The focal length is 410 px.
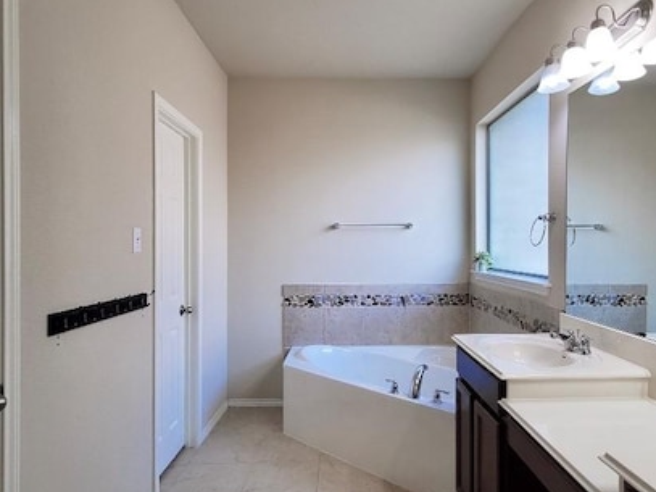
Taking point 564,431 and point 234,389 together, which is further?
point 234,389

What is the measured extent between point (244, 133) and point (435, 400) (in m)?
2.52

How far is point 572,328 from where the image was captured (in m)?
1.80

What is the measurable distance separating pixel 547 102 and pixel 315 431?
2502 millimetres

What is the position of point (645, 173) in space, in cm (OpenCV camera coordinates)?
(118, -27, 140)

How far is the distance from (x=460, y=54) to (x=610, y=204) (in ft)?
5.81

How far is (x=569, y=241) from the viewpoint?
178 centimetres

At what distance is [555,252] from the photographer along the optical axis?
1934 mm

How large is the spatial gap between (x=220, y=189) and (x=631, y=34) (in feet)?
8.95

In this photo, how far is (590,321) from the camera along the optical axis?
1.67 metres

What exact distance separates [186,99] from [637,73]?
92.5 inches

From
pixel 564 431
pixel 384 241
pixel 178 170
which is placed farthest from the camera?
pixel 384 241

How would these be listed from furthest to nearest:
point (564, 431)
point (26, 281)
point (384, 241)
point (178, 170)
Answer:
1. point (384, 241)
2. point (178, 170)
3. point (26, 281)
4. point (564, 431)

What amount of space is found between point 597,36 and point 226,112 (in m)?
2.72

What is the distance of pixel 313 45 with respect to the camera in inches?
113

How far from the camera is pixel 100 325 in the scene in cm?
171

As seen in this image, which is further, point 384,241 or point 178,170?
point 384,241

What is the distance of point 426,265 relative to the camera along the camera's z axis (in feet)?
11.0

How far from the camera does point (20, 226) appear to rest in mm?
1309

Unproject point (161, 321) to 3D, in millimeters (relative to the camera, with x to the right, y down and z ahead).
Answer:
(-929, 438, 2475)

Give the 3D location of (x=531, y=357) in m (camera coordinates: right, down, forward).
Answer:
(0.94, 0.51, 1.78)

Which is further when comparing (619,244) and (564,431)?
(619,244)

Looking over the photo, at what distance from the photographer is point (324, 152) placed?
342 centimetres
